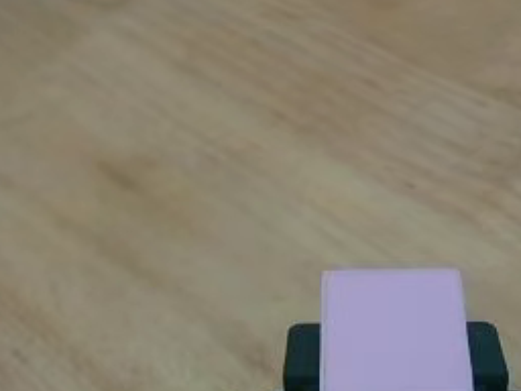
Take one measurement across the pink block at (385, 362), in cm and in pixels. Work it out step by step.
Actual size ≈ 2.9 cm
Edges: (322, 362), (469, 362)
Apparent size = 469 - 322 = 147 px
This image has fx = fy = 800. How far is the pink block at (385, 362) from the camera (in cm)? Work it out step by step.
Depth = focal length * actual size / apparent size = 800 * 2.9 / 147 = 15.8 cm
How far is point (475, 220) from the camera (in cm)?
22.0
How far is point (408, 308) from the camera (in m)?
0.17
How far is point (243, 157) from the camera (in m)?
0.25
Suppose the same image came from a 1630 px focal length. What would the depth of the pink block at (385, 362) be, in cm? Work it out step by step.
Depth = focal length * actual size / apparent size = 1630 * 2.9 / 147 = 32.2 cm
